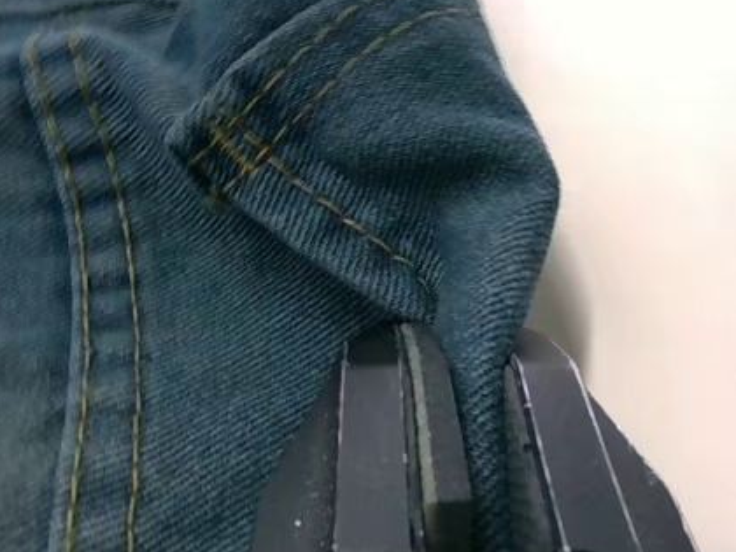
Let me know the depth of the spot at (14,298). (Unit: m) 0.105 m, roughly.
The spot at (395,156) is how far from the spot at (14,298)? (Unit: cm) About 6.0 cm apart.
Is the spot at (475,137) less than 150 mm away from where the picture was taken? yes
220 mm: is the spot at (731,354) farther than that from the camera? no
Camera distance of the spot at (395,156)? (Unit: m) I'd say 0.094 m.
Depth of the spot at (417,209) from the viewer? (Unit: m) Somewhere near 0.094 m.
